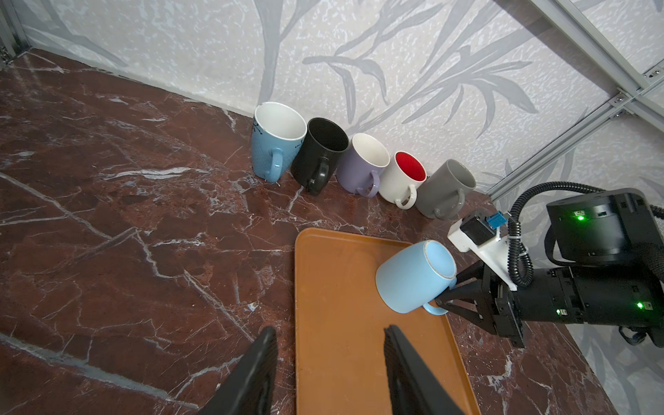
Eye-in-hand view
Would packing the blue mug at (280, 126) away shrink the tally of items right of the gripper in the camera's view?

no

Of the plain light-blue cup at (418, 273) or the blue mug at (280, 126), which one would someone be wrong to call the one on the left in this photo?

the plain light-blue cup

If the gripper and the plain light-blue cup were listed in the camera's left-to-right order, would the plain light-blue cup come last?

yes

